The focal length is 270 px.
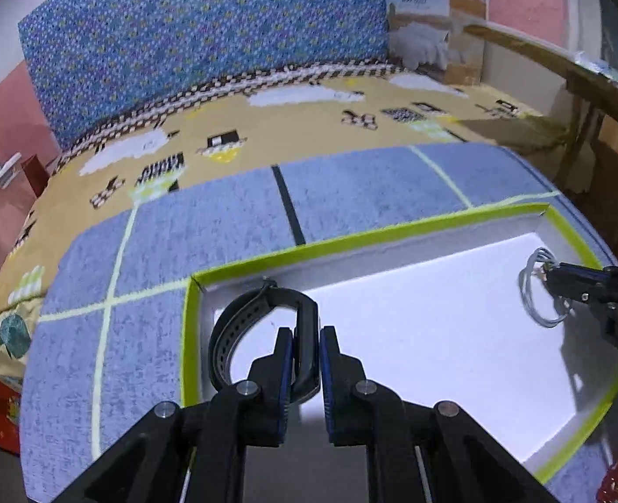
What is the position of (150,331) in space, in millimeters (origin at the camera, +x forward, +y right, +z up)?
(147, -103, -51)

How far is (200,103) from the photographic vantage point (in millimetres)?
780

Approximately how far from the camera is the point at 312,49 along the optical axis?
994mm

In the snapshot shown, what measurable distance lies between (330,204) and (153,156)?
50.3cm

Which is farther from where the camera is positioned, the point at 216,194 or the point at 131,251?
the point at 216,194

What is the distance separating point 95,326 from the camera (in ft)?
0.488

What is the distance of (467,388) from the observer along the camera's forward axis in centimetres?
10.9

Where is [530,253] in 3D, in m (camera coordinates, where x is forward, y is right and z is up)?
(0.165, 0.181, 0.001)

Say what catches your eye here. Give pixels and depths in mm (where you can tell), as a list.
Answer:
- cardboard package (435, 24)
- blue mat (220, 208): 224 mm
- perforated strap (238, 327): 137 mm

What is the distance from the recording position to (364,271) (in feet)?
0.525

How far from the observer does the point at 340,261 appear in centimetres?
15.2

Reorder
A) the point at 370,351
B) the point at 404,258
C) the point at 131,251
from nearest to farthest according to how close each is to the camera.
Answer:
the point at 370,351, the point at 404,258, the point at 131,251

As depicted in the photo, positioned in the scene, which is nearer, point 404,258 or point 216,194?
point 404,258

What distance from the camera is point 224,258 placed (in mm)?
185

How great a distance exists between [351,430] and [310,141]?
478 mm

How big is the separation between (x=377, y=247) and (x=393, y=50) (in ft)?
4.531

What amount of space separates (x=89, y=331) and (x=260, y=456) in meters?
0.155

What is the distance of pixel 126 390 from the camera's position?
0.118m
